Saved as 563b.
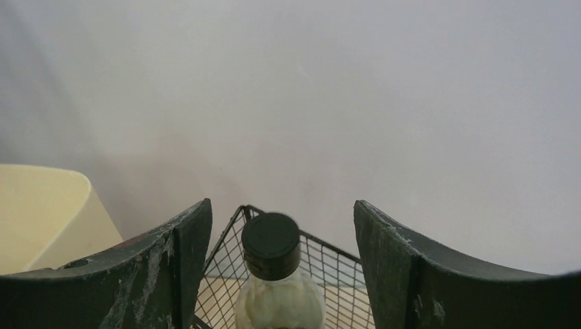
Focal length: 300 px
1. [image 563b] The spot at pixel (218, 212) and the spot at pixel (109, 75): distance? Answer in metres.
Roughly 0.219 meters
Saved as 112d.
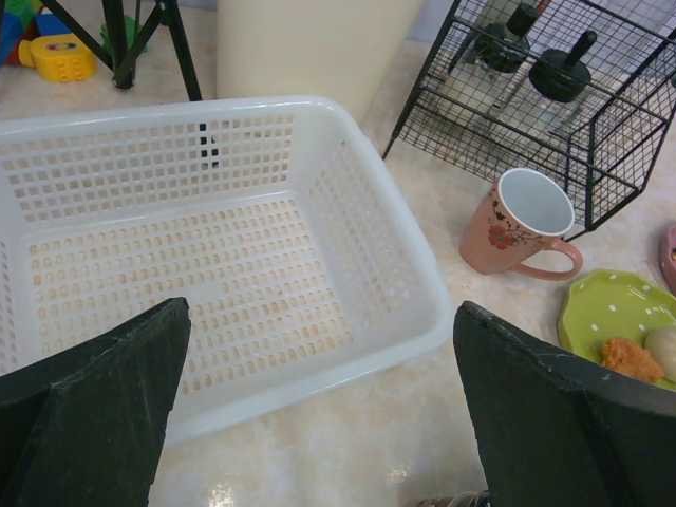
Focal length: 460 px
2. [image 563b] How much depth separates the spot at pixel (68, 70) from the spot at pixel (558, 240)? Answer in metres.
Roughly 0.057 meters
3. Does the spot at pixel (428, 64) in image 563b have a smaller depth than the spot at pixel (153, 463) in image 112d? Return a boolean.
False
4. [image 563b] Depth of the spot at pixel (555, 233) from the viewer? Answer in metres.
Roughly 0.369 meters
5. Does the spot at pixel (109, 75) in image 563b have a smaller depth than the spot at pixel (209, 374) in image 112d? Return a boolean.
True
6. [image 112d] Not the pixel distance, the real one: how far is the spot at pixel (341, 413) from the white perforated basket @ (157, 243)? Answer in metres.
Roughly 0.230 meters
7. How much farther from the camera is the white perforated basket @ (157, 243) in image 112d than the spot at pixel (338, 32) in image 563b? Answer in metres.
0.162 meters
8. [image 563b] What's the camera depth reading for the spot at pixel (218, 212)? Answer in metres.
Roughly 0.428 meters
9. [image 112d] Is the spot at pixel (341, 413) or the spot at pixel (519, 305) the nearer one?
The spot at pixel (341, 413)
